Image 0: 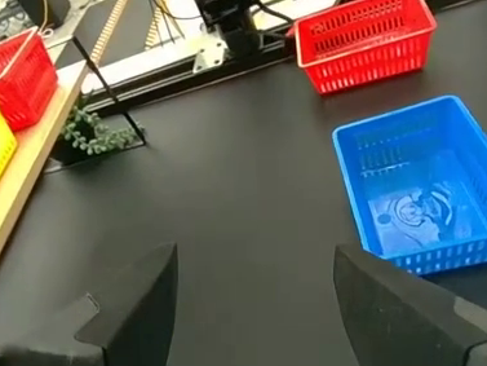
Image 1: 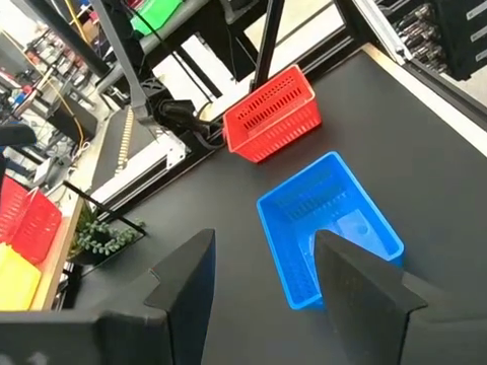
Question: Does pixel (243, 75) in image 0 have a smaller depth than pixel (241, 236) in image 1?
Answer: No

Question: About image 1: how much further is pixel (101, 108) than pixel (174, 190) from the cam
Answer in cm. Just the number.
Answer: 403.3

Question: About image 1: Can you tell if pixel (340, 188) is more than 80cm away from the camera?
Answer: No

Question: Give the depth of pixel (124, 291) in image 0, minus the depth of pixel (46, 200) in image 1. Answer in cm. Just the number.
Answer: -44.3

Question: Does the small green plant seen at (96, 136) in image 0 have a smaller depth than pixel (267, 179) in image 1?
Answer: No

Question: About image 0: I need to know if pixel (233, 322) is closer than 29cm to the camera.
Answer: No

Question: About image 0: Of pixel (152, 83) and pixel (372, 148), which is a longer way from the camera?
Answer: pixel (152, 83)

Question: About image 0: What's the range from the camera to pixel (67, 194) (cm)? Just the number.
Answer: 60.7

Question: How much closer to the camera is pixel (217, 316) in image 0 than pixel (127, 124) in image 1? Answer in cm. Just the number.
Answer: 337.7

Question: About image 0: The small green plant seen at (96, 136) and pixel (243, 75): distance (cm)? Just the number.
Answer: 25.0

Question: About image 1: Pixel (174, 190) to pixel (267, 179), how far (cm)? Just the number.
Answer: 23.7

